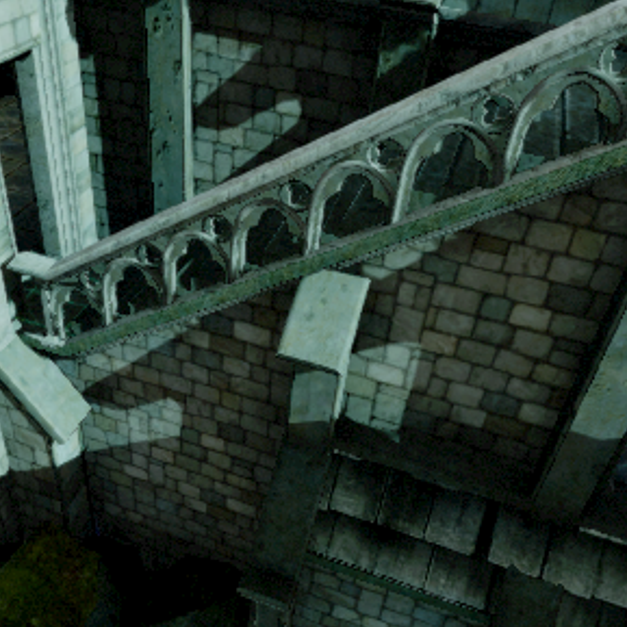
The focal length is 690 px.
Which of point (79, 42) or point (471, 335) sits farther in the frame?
point (79, 42)

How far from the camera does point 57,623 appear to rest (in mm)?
10046

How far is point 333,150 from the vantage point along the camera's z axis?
270 inches

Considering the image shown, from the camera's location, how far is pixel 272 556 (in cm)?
916

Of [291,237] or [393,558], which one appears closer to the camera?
[291,237]

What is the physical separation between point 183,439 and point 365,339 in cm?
378

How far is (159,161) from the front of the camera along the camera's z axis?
415 inches

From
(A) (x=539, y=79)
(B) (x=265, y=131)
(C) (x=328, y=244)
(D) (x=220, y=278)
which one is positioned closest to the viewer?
(A) (x=539, y=79)

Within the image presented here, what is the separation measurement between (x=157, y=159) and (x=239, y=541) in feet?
21.1

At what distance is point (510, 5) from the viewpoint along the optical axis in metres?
7.94

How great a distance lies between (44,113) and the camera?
983cm

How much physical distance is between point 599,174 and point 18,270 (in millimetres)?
7185

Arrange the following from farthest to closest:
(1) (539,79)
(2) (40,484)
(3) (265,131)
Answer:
(2) (40,484) → (3) (265,131) → (1) (539,79)

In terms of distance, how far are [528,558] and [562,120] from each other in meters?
5.19

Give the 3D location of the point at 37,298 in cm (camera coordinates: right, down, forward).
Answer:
(-430, -24, 1058)

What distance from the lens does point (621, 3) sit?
560cm

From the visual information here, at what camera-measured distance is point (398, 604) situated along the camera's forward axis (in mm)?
9609

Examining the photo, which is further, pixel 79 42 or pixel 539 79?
pixel 79 42

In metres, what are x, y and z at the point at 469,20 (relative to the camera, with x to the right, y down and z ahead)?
(1.81, -3.44, 8.14)

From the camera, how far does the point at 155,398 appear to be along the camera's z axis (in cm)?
1024

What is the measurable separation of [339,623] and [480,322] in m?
5.34

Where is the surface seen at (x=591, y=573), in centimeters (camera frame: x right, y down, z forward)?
(330, 311, 857)

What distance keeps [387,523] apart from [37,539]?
5.45 m
